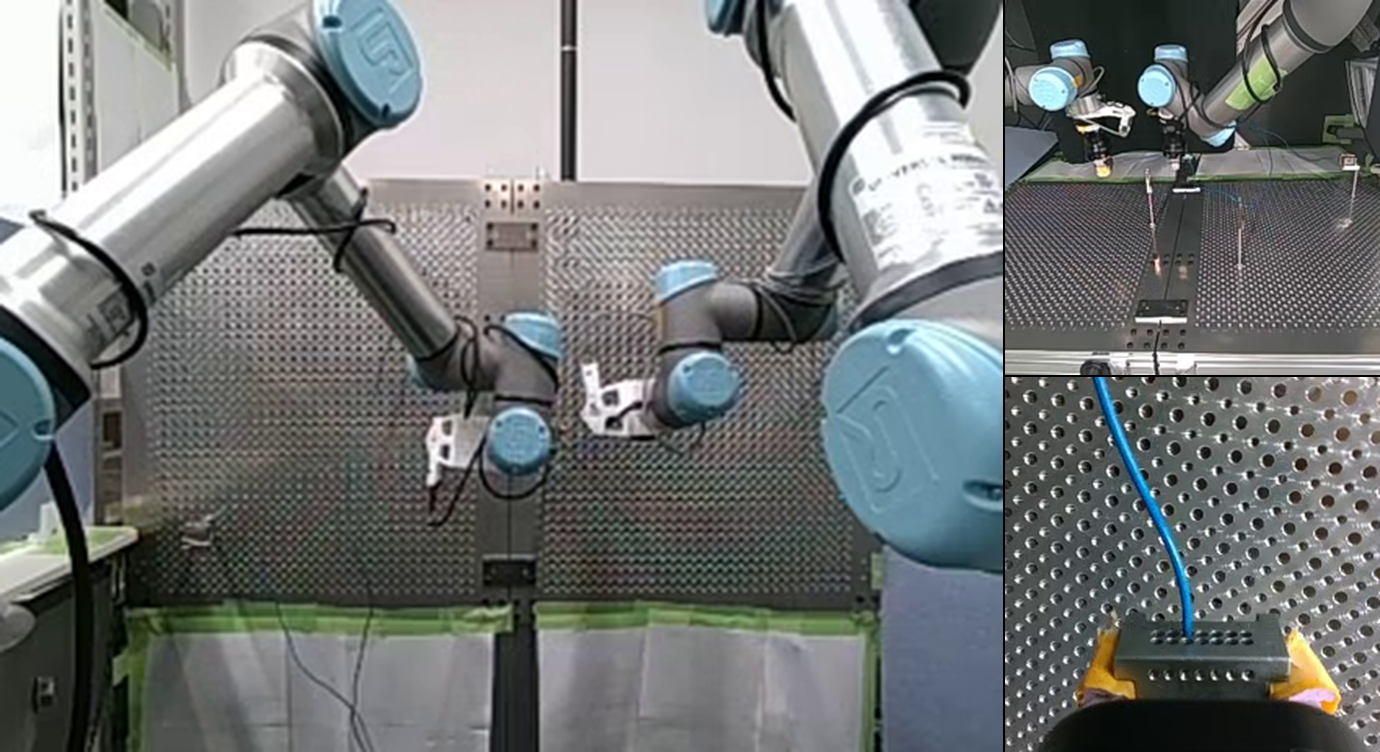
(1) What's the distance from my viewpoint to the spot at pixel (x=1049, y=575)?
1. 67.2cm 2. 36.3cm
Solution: 2
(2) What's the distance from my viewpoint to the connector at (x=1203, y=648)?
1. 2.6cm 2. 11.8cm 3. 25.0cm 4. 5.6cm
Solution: 2
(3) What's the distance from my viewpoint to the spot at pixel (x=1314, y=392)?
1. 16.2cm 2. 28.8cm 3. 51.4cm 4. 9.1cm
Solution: 2
